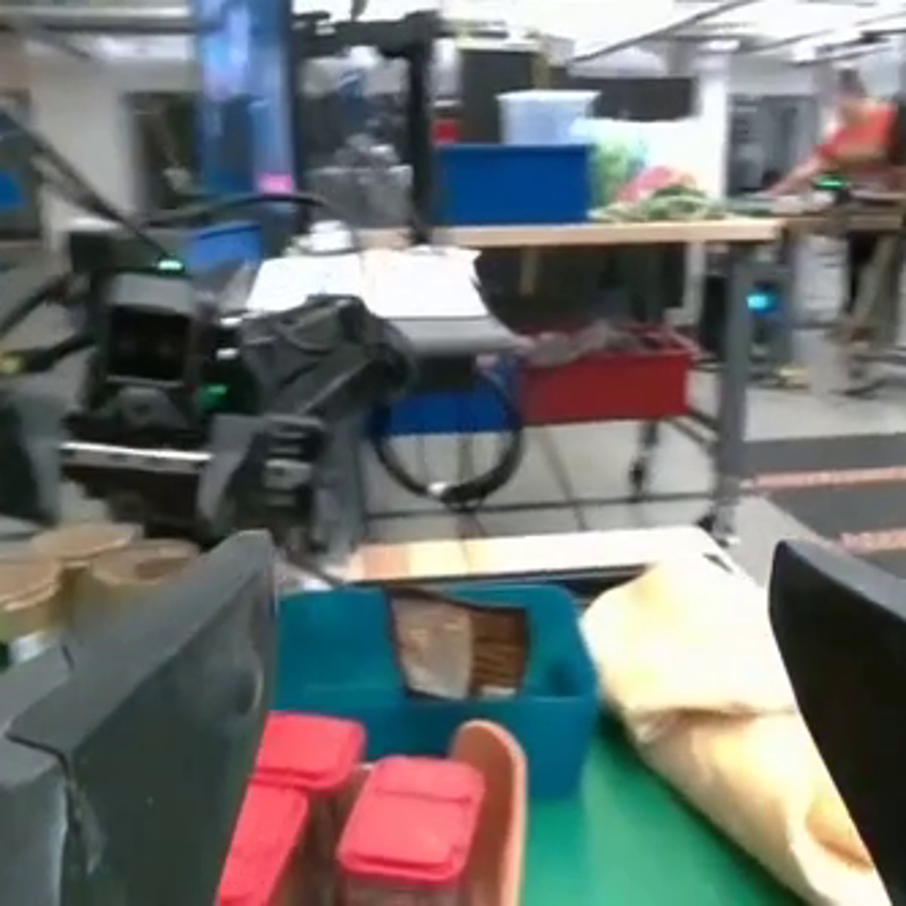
- the dark packet width (millimeters): 75
- the dark packet depth from viewpoint (millimeters): 477
